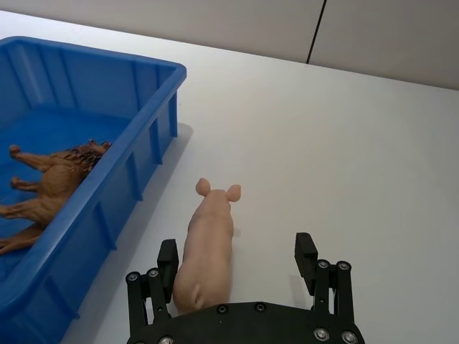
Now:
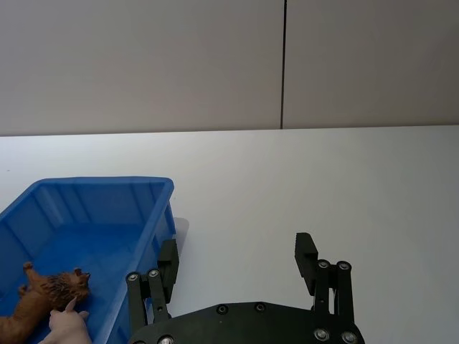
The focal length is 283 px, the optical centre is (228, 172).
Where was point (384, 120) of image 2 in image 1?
[422, 76]
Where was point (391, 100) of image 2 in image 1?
[438, 54]
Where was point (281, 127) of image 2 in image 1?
[307, 62]
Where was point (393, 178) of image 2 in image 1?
[427, 132]
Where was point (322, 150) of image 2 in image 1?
[351, 92]
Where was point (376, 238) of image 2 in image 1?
[406, 184]
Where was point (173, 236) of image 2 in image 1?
[174, 139]
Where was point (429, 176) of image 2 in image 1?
out of view
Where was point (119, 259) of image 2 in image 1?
hidden
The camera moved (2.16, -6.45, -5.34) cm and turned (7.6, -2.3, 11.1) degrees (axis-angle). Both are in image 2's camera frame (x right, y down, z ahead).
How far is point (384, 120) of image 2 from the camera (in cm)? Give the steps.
Match in image 1: (422, 76)
Lens distortion: small
Without the rotation = (422, 76) rotated by (-7.6, 2.3, -11.1) degrees = (412, 79)
Disparity in y = 79 - 120 = -41 px
Pixels from centre = 79 - 172 = -93 px
Depth = (focal length · move down - pixels from centre · move ahead) / disparity = (283 · (-6.45) - (-93) · (-5.34)) / (-41) = (-1825.35 - 496.62) / (-41) = -2321.97 / (-41) = 56.6 cm
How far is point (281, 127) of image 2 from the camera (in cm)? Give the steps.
Match in image 1: (307, 62)
Lens distortion: small
Without the rotation = (307, 62) rotated by (-7.6, 2.3, -11.1) degrees = (297, 89)
Disparity in y = 89 - 127 = -38 px
Pixels from centre = 89 - 172 = -83 px
Depth = (focal length · move down - pixels from centre · move ahead) / disparity = (283 · (-6.45) - (-83) · (-5.34)) / (-38) = (-1825.35 - 443.22) / (-38) = -2268.57 / (-38) = 59.7 cm
